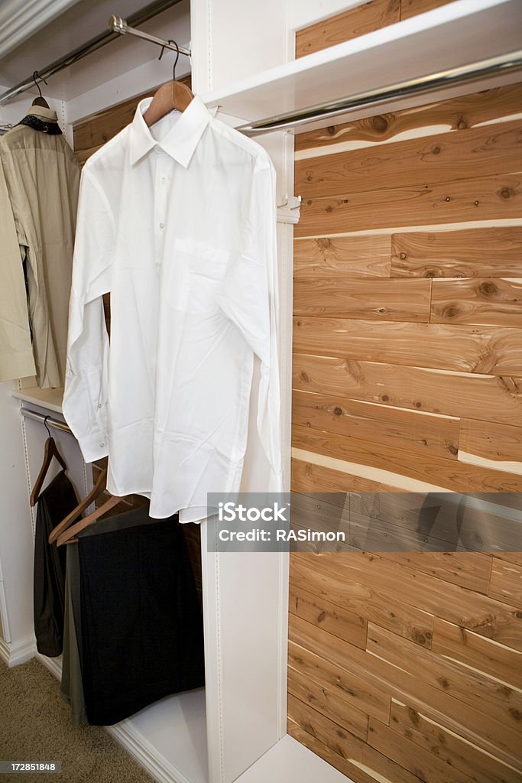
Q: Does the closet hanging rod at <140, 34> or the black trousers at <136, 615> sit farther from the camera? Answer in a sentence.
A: Between the closet hanging rod at <140, 34> and the black trousers at <136, 615>, the more distant from the lens is the black trousers.
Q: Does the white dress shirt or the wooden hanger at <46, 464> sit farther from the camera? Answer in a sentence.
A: Between the white dress shirt and the wooden hanger at <46, 464>, the more distant from the lens is the wooden hanger.
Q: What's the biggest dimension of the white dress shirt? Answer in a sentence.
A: From one end to the other, the white dress shirt is roughly 0.80 m.
